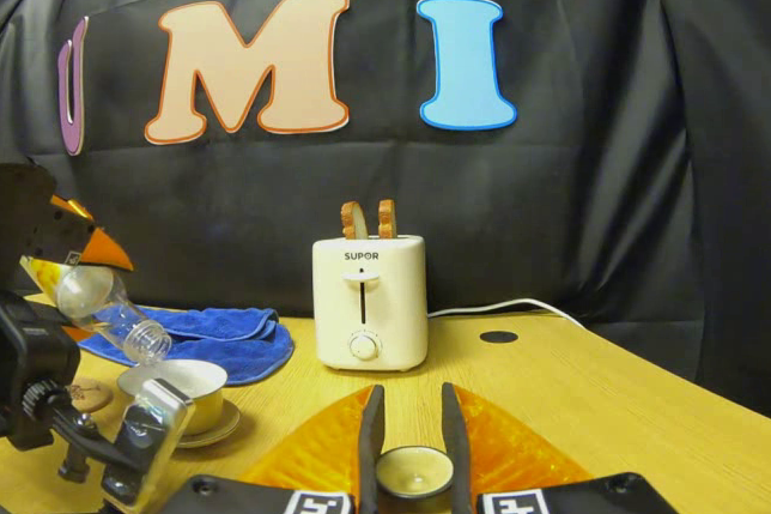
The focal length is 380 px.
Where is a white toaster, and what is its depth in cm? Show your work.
Location: (365, 270)
Edge pixels: (314, 306), (425, 302)
Size in pixels = √((425 − 314)² + (306 − 302)²) = 111 px
Physical size ≈ 13.2 cm
Depth = focal length × physical size / size in pixels = 380 × 13.2 / 111 = 45.2 cm
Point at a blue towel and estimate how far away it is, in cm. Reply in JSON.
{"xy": [238, 338], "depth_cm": 47.2}
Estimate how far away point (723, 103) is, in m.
0.48
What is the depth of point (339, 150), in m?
0.64
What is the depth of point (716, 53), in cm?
47.3
